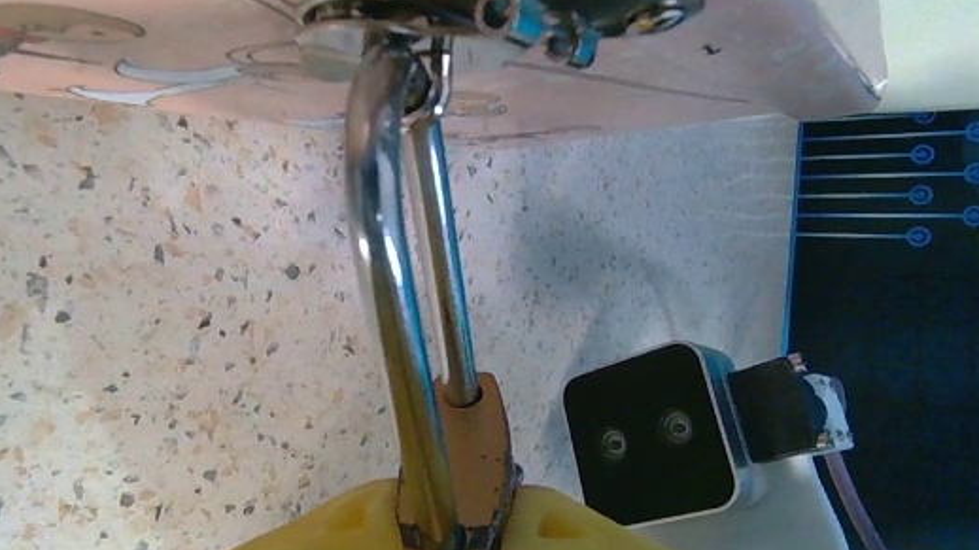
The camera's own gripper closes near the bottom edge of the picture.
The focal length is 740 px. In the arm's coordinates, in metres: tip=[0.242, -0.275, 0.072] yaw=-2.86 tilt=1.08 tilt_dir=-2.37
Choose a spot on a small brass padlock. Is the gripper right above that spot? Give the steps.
Small brass padlock: pixel (480, 433)
Going straight down, the gripper lands at: (160, 458)
Offset right in the image ≈ -0.003 m
Offset up in the image ≈ 0.014 m
Image right, in the arm's axes = (cos(yaw), sin(yaw)) = (cos(-2.86), sin(-2.86)) = (-0.961, -0.278)
Image up, in the arm's axes = (-sin(yaw), cos(yaw)) = (0.278, -0.961)
Move = offset right × image right + offset up × image up = -0.003 × (-0.961, -0.278) + 0.014 × (0.278, -0.961) = (0.007, -0.013) m
Target = tip + move = (0.242, -0.275) + (0.007, -0.013) = (0.249, -0.288) m
Length of the move = √(0.007² + (-0.013)²) = 0.015 m
Lined up (within 0.02 m)? 0.015 < 0.02, so yes
